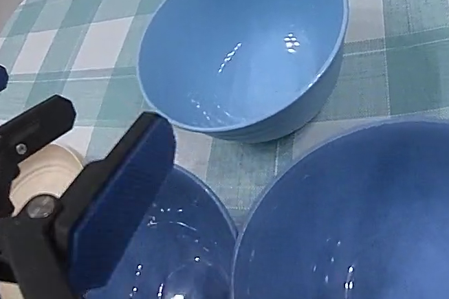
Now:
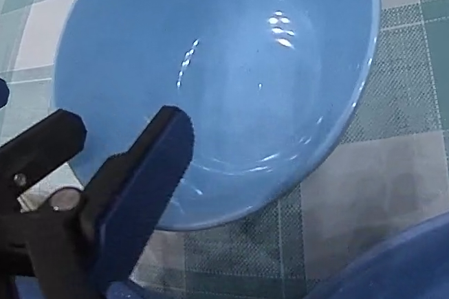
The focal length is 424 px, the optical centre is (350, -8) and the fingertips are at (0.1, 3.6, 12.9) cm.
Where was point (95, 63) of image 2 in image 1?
[157, 66]
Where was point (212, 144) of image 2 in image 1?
[232, 124]
